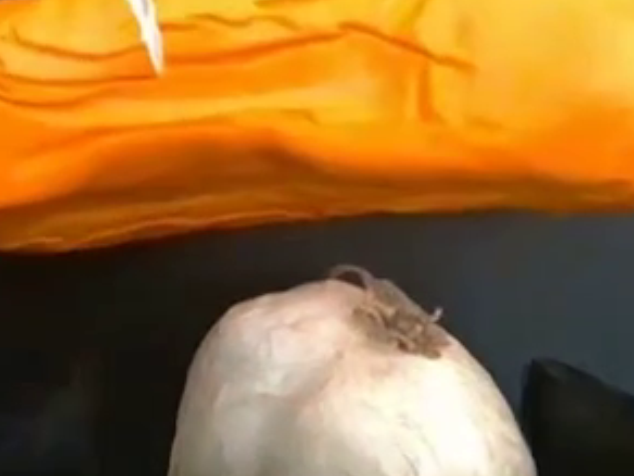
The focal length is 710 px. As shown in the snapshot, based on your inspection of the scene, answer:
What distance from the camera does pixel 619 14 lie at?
0.310 ft

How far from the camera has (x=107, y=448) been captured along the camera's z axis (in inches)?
4.52

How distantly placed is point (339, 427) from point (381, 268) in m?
0.042

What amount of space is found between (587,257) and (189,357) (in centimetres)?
7.7

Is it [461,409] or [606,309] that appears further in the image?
[606,309]

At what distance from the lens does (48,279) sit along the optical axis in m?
0.110

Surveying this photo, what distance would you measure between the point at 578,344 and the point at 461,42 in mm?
73

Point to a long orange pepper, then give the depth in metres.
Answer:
[255, 92], 0.085 metres

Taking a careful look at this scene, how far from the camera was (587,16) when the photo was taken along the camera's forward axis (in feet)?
0.307

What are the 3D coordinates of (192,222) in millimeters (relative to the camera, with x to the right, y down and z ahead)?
(-18, -2, 98)

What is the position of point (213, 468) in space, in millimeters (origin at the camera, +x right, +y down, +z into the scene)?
(-14, 31, 92)

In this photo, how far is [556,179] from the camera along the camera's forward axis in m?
0.096

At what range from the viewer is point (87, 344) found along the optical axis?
11.2 centimetres

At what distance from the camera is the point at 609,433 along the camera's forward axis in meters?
0.086

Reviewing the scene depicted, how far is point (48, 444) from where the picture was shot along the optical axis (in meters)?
0.077

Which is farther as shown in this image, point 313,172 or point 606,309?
point 606,309

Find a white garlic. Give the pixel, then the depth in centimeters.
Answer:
[352,453], 8.7 centimeters

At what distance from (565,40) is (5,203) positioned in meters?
0.072

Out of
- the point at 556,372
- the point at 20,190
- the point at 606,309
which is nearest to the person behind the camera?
the point at 20,190
